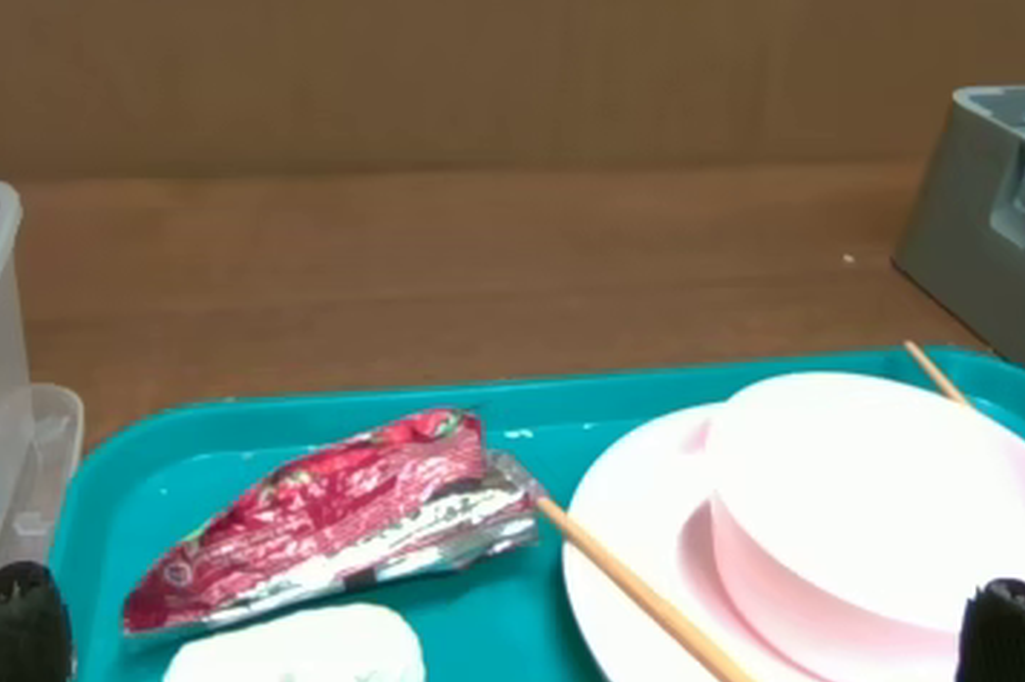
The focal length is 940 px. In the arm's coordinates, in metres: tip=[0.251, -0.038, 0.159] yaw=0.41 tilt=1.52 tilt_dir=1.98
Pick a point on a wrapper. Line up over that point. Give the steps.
Wrapper: pixel (338, 519)
Where the gripper would land: below the picture
Error right in the picture ≈ -0.046 m
Error up in the picture ≈ 0.151 m
Picture right, in the arm's axes = (cos(yaw), sin(yaw)) = (cos(0.41), sin(0.41)) = (0.917, 0.399)
Picture up, in the arm's axes = (-sin(yaw), cos(yaw)) = (-0.399, 0.917)
Move = error right × picture right + error up × picture up = -0.046 × (0.917, 0.399) + 0.151 × (-0.399, 0.917) = (-0.102, 0.120) m
Goal = tip + move = (0.251, -0.038) + (-0.102, 0.120) = (0.149, 0.082) m
Distance to move = √((-0.102)² + 0.120²) = 0.157 m
Lined up already (within 0.02 m)? 0.157 ≥ 0.02, so no
